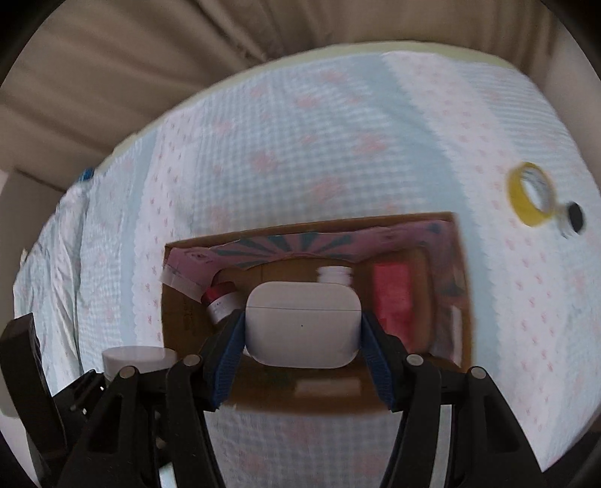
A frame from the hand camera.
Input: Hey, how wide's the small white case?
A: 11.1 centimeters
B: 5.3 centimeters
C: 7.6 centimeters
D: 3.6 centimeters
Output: B: 5.3 centimeters
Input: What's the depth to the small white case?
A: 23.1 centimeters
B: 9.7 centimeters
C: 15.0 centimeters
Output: B: 9.7 centimeters
